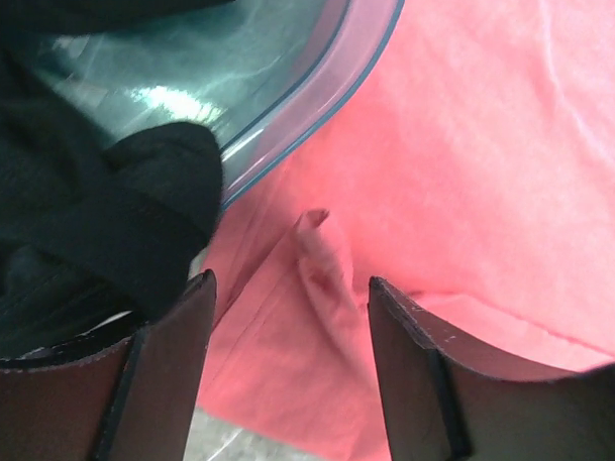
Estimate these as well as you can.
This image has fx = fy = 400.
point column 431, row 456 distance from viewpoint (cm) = 7.4
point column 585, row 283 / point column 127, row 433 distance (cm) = 27.3
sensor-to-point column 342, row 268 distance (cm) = 19.3
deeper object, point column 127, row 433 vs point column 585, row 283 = point column 585, row 283
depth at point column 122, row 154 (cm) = 13.3
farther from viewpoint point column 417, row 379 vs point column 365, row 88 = point column 365, row 88
